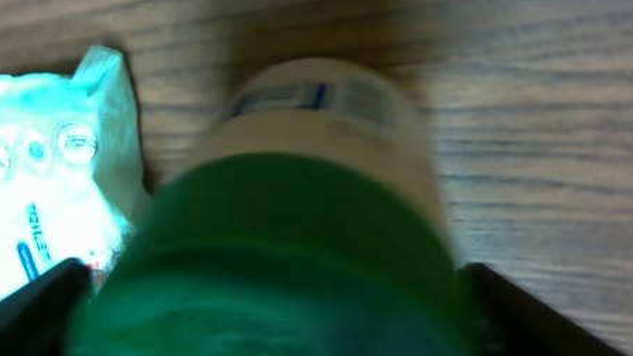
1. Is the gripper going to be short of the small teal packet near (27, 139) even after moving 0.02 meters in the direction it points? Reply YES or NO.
YES.
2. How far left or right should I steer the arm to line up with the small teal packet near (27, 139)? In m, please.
Left: 0.077 meters.
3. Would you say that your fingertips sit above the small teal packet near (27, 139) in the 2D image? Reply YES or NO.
NO.
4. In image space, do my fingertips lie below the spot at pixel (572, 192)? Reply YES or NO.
YES.
